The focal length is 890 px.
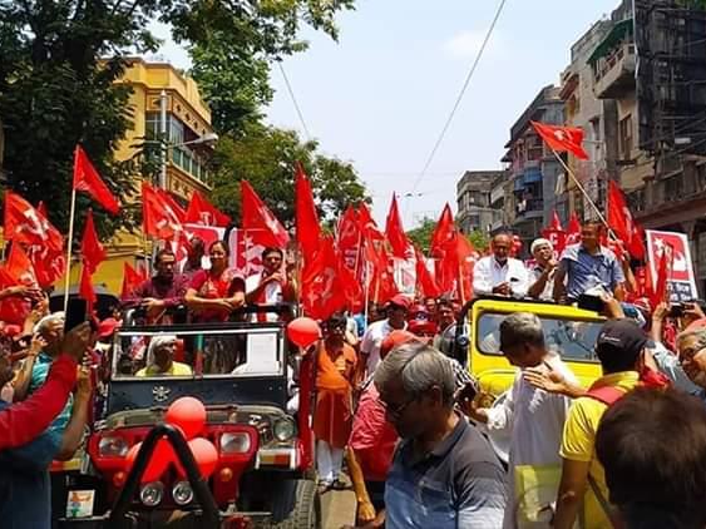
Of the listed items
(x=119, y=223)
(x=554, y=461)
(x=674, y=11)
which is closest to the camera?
(x=554, y=461)

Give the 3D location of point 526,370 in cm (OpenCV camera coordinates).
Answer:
(72, 44, 368)

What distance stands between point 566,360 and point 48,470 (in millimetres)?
4743

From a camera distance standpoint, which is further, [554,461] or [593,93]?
[593,93]

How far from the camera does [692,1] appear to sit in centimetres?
1801

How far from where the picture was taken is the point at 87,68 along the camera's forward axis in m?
15.5

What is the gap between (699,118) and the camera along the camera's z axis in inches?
1093

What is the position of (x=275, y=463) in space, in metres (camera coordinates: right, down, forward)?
(-0.50, 1.27, 5.75)

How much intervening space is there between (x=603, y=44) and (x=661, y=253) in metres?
27.5

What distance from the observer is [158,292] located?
25.4ft

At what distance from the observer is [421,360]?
2879 millimetres

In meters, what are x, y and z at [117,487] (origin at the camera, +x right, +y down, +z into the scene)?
(-1.46, 1.38, 5.58)

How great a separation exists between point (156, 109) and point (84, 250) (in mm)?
23765

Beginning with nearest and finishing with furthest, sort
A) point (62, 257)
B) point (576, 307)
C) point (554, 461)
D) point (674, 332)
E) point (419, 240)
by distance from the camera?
point (554, 461), point (576, 307), point (674, 332), point (62, 257), point (419, 240)

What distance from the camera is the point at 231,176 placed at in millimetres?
38169

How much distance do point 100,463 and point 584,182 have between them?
41.7 meters

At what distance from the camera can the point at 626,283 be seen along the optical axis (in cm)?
819

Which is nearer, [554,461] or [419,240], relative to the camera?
[554,461]

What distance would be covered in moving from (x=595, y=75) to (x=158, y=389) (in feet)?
118

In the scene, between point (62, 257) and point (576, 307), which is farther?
point (62, 257)

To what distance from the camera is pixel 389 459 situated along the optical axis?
472 cm

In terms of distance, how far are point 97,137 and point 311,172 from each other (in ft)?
78.8

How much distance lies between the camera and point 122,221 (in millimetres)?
17681
